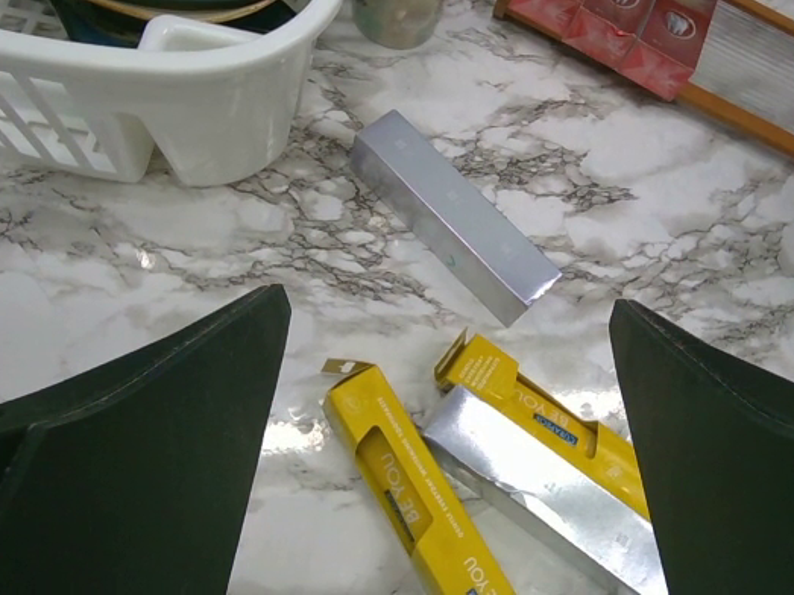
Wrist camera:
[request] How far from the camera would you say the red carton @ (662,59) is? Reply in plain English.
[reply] I'd estimate 50 centimetres.
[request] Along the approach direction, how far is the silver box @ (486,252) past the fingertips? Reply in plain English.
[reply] The silver box @ (486,252): 17 centimetres.
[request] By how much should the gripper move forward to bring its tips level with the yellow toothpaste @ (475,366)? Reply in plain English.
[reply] 9 centimetres from the fingertips.
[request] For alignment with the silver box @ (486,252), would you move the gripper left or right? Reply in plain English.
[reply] Pretty sure it's right.
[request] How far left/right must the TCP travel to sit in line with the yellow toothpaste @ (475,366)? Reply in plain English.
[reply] Estimate: 1 centimetre right.
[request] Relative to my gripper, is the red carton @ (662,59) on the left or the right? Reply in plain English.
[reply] Pretty sure it's right.
